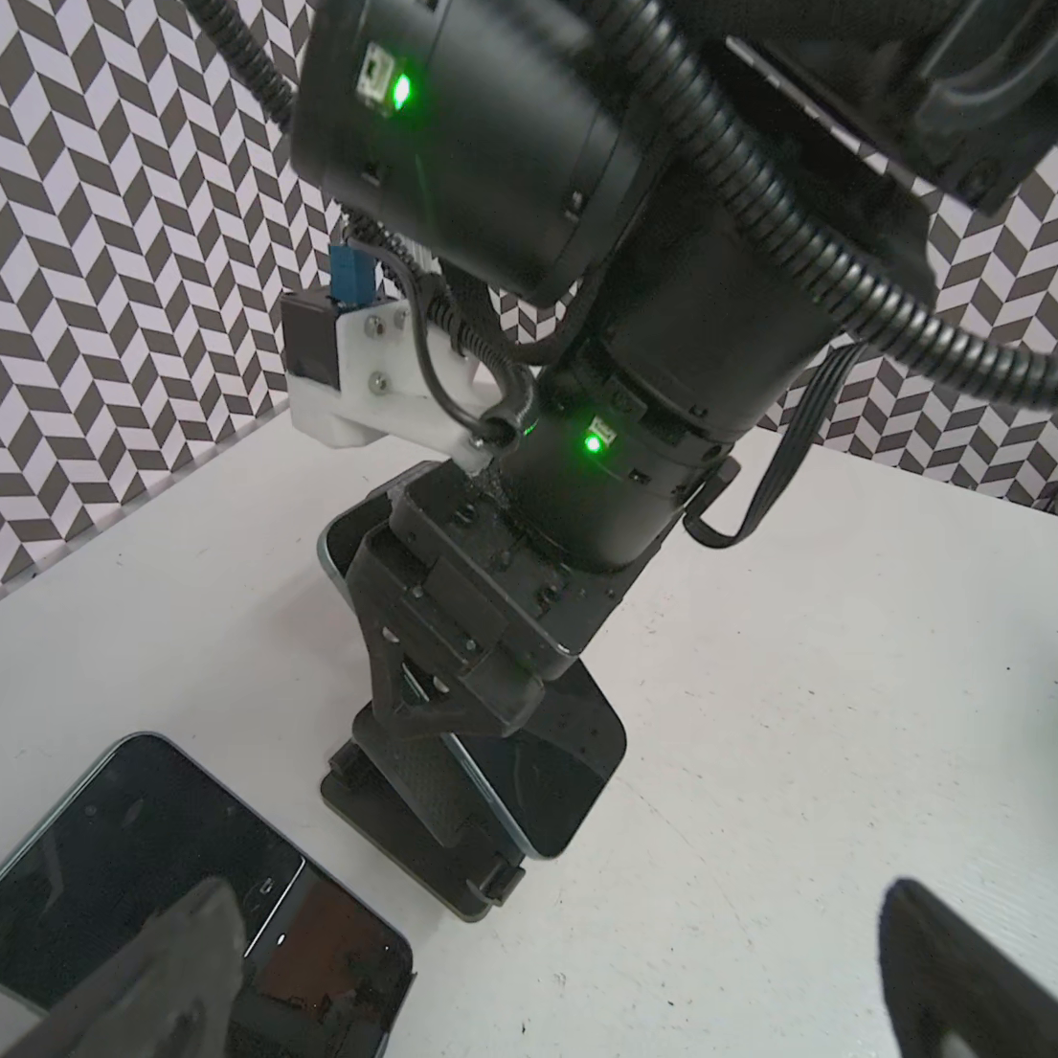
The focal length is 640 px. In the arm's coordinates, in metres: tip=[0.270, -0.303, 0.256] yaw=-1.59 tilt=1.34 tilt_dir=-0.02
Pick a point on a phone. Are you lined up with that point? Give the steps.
Phone: pixel (551, 781)
Going straight down, the gripper lands: below the picture
Gap right in the picture ≈ 0.005 m
Gap up in the picture ≈ 0.097 m
Picture right, in the arm's axes = (cos(yaw), sin(yaw)) = (cos(-1.59), sin(-1.59)) = (-0.019, -1.000)
Picture up, in the arm's axes = (-sin(yaw), cos(yaw)) = (1.000, -0.019)
Move = gap right × picture right + gap up × picture up = 0.005 × (-0.019, -1.000) + 0.097 × (1.000, -0.019) = (0.097, -0.007) m
Target = tip + move = (0.270, -0.303) + (0.097, -0.007) = (0.367, -0.310) m
Length of the move = √(0.097² + (-0.007)²) = 0.097 m
Lined up (within 0.02 m)? 0.097 ≥ 0.02, so no
